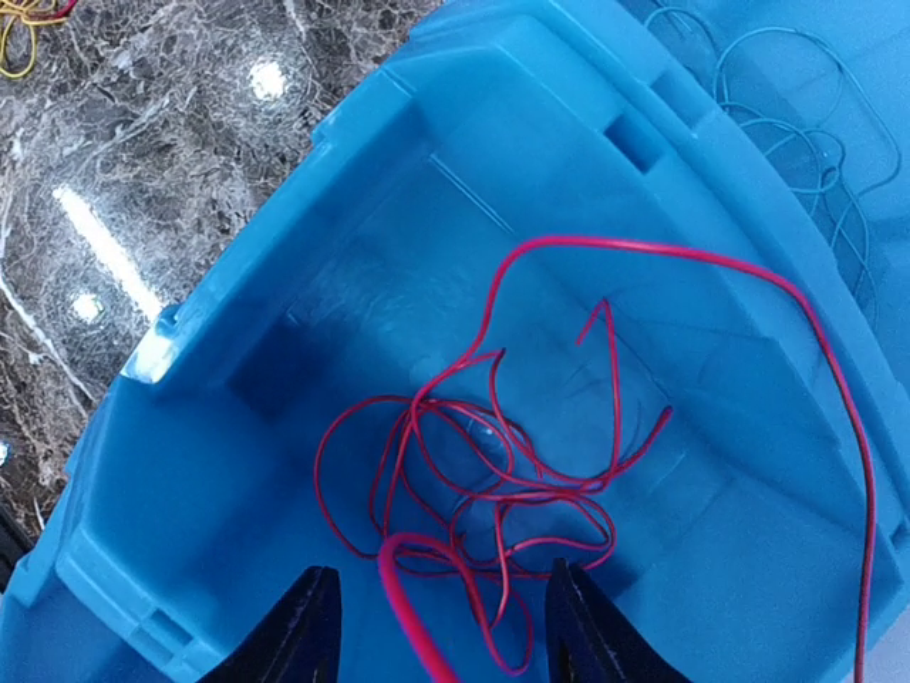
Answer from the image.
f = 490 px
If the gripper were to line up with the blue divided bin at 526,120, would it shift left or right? From the hand's current position, the blue divided bin at 526,120 is to the right.
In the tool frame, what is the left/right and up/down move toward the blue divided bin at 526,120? To center the blue divided bin at 526,120 on the tool axis, the gripper moves 1.7 cm right and 8.9 cm up.
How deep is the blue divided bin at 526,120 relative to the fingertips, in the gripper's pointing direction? The remaining forward travel before the fingers are even with the blue divided bin at 526,120 is 4.3 cm.
